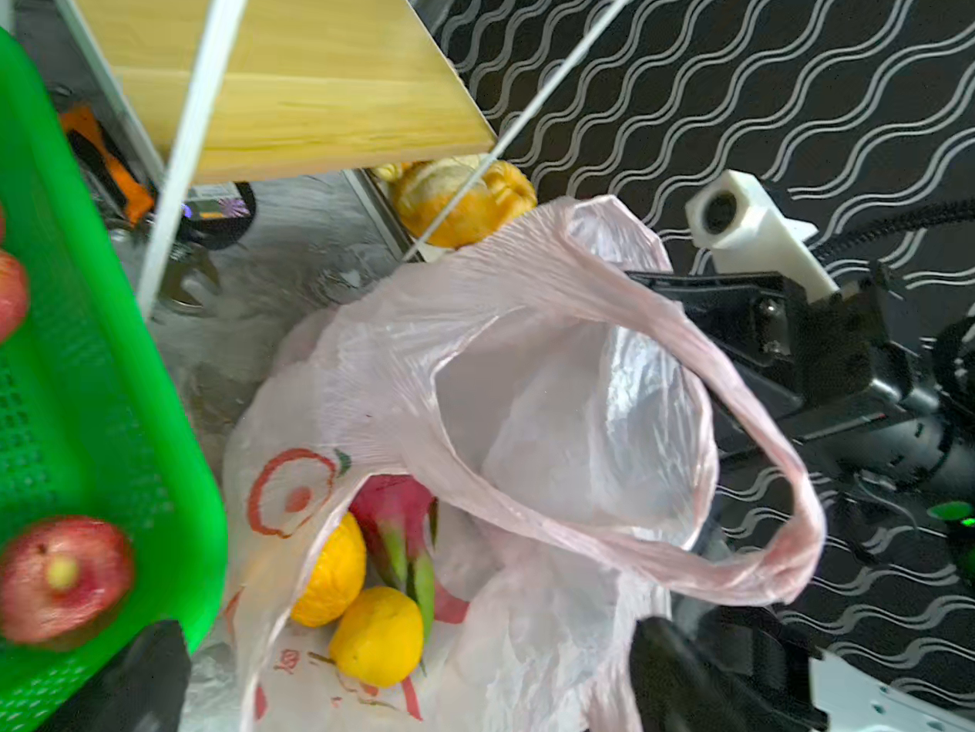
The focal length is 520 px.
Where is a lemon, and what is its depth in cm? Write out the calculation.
Position in the image: (376, 646)
Endpoints: (341, 619), (421, 654)
Size in pixels = √((421 − 341)² + (654 − 619)²) = 87 px
Physical size ≈ 5.3 cm
Distance = focal length × physical size / size in pixels = 520 × 5.3 / 87 = 31.7 cm
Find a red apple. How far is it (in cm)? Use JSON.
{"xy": [62, 572], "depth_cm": 24.2}
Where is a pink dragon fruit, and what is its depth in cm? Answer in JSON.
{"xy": [387, 527], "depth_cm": 36.0}
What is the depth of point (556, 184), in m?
0.702
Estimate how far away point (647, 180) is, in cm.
62.0
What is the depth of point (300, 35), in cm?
34.5
